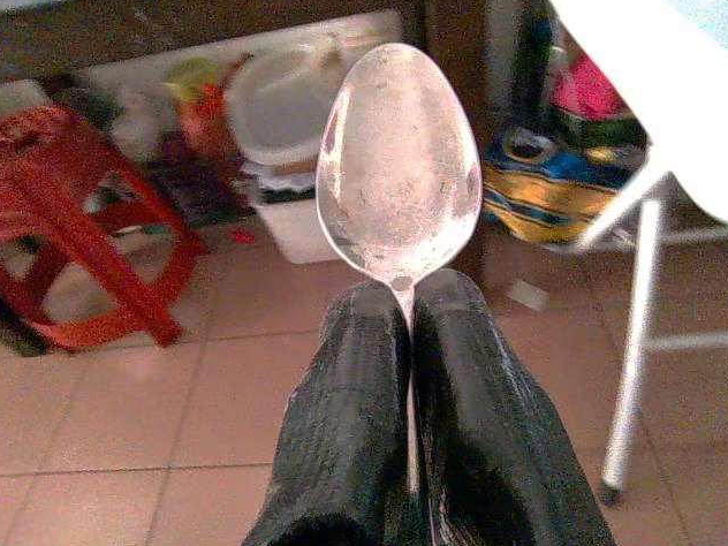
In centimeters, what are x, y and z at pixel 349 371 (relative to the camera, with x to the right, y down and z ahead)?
(-0.2, 1.4, 6.6)

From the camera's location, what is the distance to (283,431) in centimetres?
6.4

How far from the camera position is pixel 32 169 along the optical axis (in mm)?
812

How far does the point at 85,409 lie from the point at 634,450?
1.07 m

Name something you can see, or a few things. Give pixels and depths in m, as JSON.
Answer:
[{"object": "spoon", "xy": [399, 169], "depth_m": 0.115}]

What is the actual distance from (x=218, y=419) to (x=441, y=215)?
935mm

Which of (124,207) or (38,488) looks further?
(124,207)

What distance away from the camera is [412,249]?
0.363 feet

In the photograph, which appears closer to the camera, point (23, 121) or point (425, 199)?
point (425, 199)

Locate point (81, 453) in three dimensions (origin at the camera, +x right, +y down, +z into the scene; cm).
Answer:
(-57.5, 36.6, 94.8)

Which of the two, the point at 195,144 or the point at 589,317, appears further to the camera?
the point at 195,144

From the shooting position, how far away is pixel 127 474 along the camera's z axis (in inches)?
35.54

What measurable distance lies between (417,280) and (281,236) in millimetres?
985

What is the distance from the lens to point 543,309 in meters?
0.95

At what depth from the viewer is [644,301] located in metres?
0.66

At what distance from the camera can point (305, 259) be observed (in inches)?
44.66

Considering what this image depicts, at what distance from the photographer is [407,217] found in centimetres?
11.3

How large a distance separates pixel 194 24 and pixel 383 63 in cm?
47.7
